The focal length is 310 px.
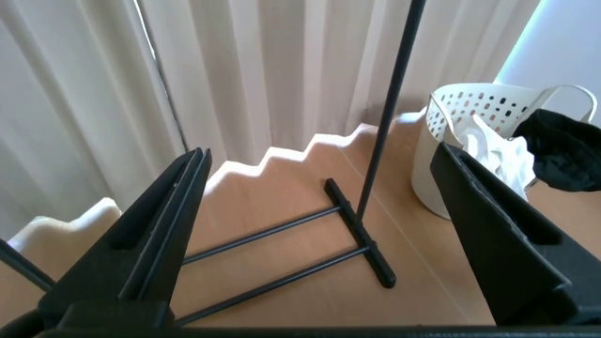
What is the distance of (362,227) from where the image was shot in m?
0.95

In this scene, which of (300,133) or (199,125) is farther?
(300,133)

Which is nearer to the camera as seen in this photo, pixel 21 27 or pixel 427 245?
pixel 21 27

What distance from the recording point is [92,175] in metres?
0.88

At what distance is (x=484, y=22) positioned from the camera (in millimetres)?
1114

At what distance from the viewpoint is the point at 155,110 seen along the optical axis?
2.605 feet

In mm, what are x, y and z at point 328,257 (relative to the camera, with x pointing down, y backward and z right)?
(264, -922, 89)

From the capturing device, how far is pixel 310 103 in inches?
40.94

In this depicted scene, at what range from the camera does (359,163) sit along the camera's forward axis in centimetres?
118.9

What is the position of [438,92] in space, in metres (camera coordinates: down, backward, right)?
(-0.250, -0.980, 0.448)

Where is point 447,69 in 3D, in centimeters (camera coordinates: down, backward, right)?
(-40.3, -122.2, 59.8)

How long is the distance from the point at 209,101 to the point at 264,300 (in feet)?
1.94

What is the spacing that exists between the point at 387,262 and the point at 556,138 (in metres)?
0.55

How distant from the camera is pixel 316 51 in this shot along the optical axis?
924 millimetres

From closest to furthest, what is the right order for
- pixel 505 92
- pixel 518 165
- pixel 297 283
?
pixel 518 165 < pixel 297 283 < pixel 505 92

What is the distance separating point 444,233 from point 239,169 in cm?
73.6

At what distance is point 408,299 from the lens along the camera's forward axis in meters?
0.84

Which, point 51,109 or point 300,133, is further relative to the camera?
point 300,133

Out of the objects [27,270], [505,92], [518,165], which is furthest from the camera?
[505,92]

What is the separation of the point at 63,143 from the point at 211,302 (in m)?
0.57

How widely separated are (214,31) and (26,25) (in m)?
0.37

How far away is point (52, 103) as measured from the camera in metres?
0.71

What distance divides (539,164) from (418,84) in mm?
578
